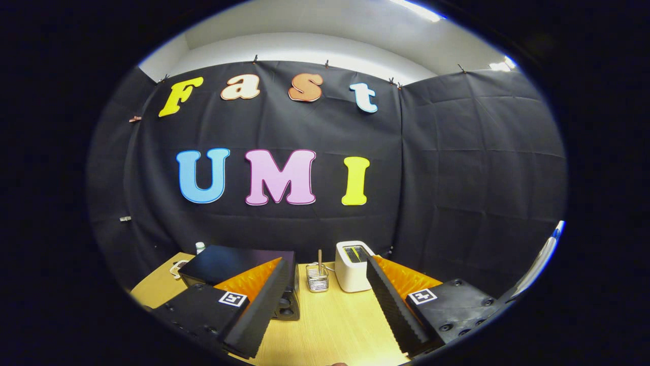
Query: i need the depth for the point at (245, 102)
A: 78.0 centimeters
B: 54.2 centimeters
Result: A
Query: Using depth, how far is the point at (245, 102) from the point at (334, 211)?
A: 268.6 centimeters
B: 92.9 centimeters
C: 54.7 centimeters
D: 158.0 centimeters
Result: B
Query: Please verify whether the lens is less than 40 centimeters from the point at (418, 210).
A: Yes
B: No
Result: B
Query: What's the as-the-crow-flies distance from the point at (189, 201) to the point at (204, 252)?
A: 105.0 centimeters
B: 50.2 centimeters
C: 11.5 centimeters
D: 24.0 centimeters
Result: B
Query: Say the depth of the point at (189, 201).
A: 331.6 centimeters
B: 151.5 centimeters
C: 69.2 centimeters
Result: C
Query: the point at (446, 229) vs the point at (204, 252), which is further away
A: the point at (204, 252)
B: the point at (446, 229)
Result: B
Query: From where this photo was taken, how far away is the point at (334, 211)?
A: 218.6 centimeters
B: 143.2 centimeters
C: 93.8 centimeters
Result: C
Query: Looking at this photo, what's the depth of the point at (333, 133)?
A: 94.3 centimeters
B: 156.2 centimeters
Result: A
